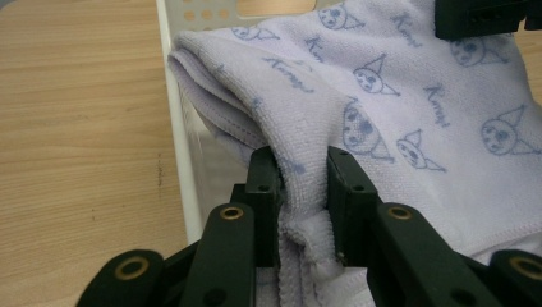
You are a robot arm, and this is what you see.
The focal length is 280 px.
The range from the camera to pixel (311, 46) is 170 mm.
Pixel (56, 49) has a depth from the camera of 279 mm.
Ranking pixel (104, 60) and pixel (22, 172) by depth, the farther comes out as pixel (104, 60).
Measured in 3D, the distance from pixel (104, 60) to pixel (104, 145) is 111 mm.
As the crow flies, pixel (311, 46) to pixel (233, 138) is 85 mm.
Between pixel (139, 198) and pixel (233, 138), the one that lies farther from the camera is pixel (139, 198).
